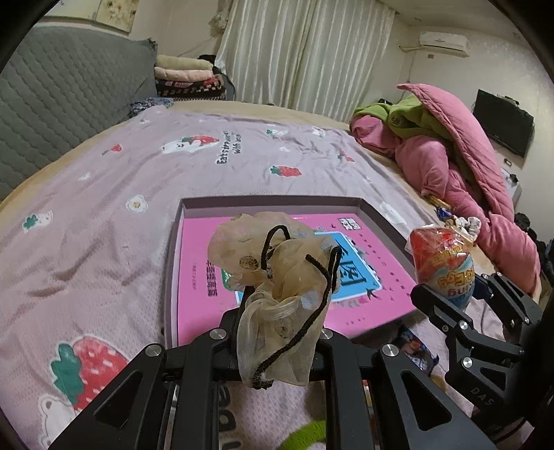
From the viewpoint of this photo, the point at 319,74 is 211.3 centimeters away.
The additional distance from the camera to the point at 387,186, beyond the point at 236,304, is 32.3 centimeters.
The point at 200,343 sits 7.4 centimeters from the camera.
